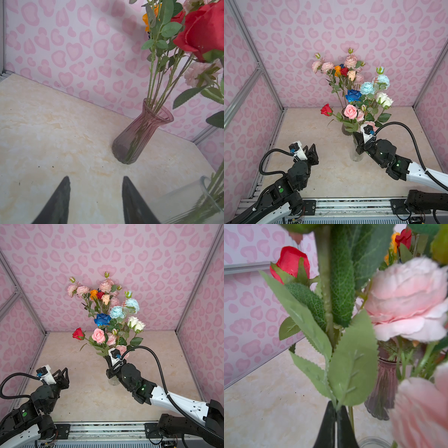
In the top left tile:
1. Measure how far the red rose at column 209, row 29 is from the gripper's fingertips.
Around 17.3 centimetres to the red rose at column 209, row 29.
